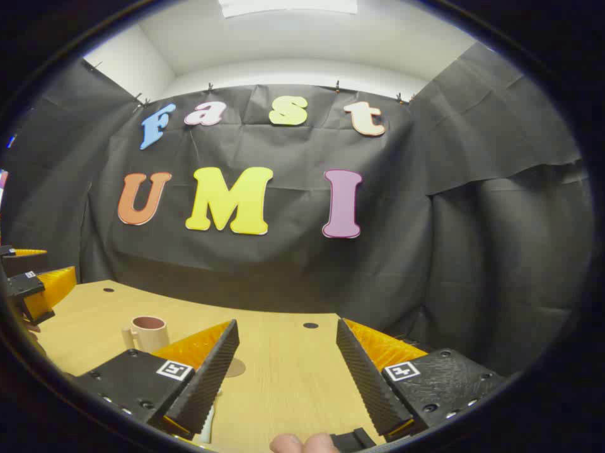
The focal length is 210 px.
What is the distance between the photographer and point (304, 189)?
82.2 cm

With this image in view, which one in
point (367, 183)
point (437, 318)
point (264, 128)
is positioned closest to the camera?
point (437, 318)

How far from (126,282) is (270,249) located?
797 mm

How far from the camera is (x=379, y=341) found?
9.9cm

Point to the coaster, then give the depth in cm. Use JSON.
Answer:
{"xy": [234, 367], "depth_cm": 31.7}

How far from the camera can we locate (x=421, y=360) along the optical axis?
62mm

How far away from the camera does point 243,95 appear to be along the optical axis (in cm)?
101.1

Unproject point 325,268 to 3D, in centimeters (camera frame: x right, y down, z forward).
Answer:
(8.9, 18.4, 75.4)

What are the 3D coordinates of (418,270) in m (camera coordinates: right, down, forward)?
(0.460, 0.191, 0.687)

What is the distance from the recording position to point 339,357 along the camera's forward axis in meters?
0.40

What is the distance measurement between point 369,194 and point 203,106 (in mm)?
1230

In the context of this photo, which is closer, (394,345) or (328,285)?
(394,345)

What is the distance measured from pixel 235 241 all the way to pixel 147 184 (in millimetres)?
674

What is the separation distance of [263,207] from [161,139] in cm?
91.4

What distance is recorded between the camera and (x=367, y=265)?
742 millimetres

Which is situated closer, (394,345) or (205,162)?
(394,345)

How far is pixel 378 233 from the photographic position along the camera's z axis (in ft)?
2.50

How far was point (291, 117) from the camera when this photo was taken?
0.97m
